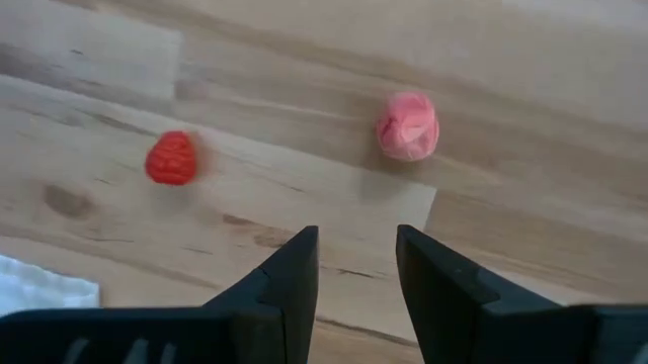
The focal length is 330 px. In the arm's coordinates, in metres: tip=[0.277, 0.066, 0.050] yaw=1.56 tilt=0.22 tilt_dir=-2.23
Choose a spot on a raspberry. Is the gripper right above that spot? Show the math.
Raspberry: at (170, 158)
Spot straight below the gripper: (372, 193)
Offset right in the image: about -0.098 m
Offset up in the image: about 0.018 m
Image right, in the arm's axes = (cos(yaw), sin(yaw)) = (cos(1.56), sin(1.56)) = (0.011, 1.000)
Image up, in the arm's axes = (-sin(yaw), cos(yaw)) = (-1.000, 0.011)
Move = offset right * image right + offset up * image up = -0.098 * (0.011, 1.000) + 0.018 * (-1.000, 0.011) = (-0.019, -0.098) m
New position = tip + move = (0.277, 0.066) + (-0.019, -0.098) = (0.258, -0.032) m
Length of the move = sqrt((-0.019)^2 + (-0.098)^2) = 0.100 m
Lined up (within 0.02 m)? 0.100 >= 0.02, so no
